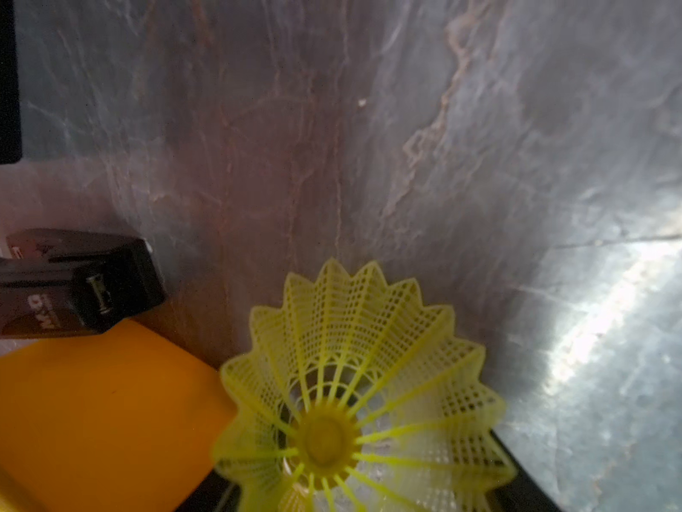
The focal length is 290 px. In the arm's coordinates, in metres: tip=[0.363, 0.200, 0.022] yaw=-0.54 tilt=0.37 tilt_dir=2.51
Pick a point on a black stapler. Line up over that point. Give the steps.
Black stapler: at (78, 280)
Going straight down, the gripper lands at: (377, 386)
Error right in the picture ~ -0.104 m
Error up in the picture ~ 0.033 m
Picture right, in the arm's axes = (cos(yaw), sin(yaw)) = (cos(-0.54), sin(-0.54)) = (0.858, -0.514)
Picture up, in the arm's axes = (-sin(yaw), cos(yaw)) = (0.514, 0.858)
Move = error right * picture right + error up * picture up = -0.104 * (0.858, -0.514) + 0.033 * (0.514, 0.858) = (-0.072, 0.082) m
Goal = tip + move = (0.363, 0.200) + (-0.072, 0.082) = (0.291, 0.282) m
Distance to move = sqrt((-0.072)**2 + 0.082**2) = 0.109 m
Lined up to begin with (within 0.02 m)? 0.109 >= 0.02, so no
